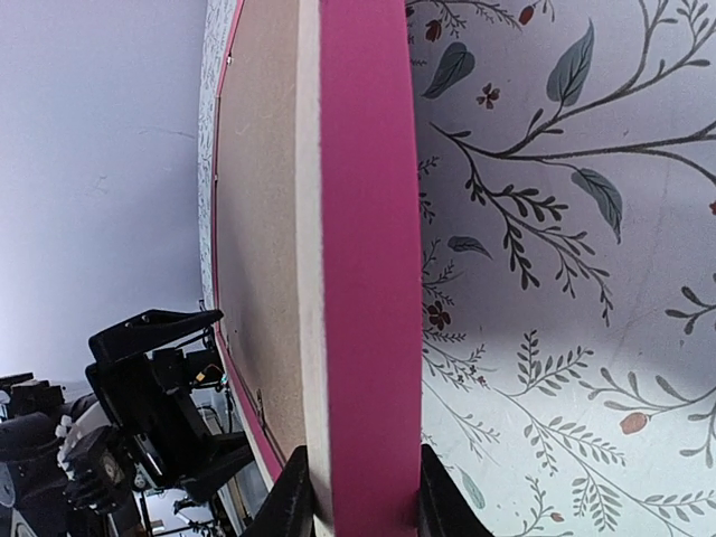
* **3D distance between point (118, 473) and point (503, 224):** 23.8 cm
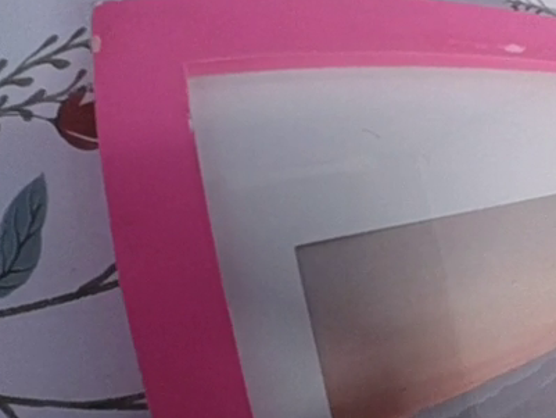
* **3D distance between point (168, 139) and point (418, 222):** 7.1 cm
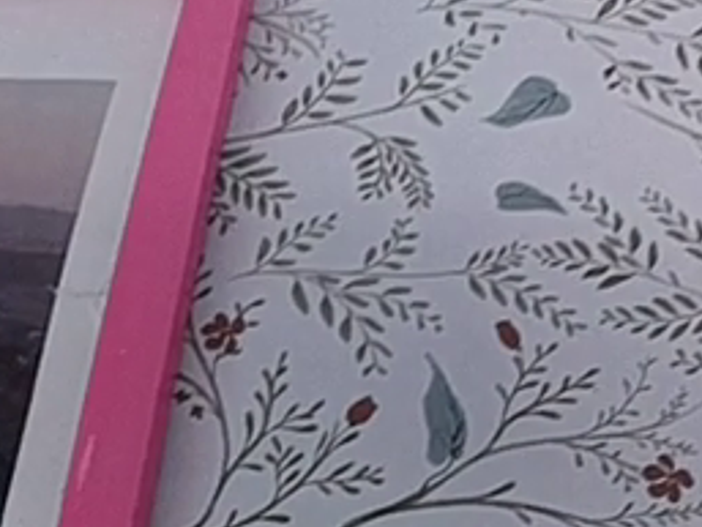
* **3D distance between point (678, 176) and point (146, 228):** 17.6 cm
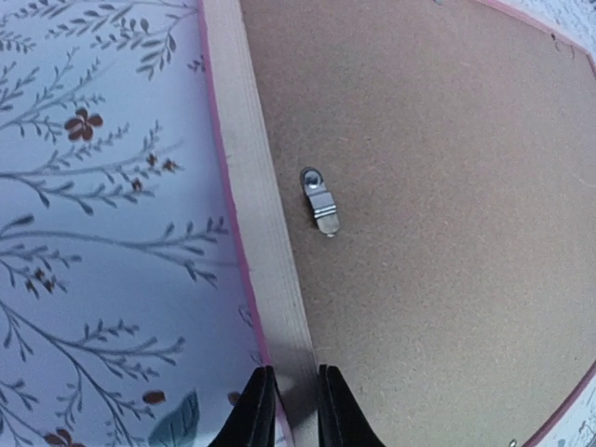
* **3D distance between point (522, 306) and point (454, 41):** 14.8 cm
